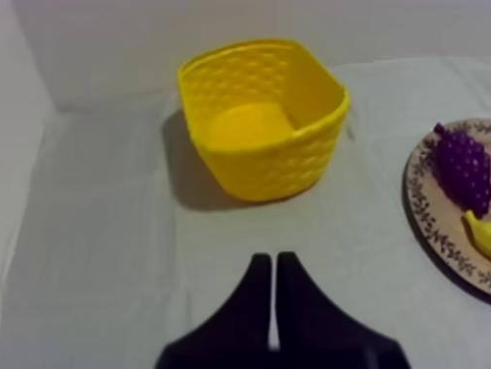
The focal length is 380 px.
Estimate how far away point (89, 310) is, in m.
0.40
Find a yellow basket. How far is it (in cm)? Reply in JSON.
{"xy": [265, 99], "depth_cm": 61.0}
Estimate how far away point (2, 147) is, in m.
0.48
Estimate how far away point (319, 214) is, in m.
0.46
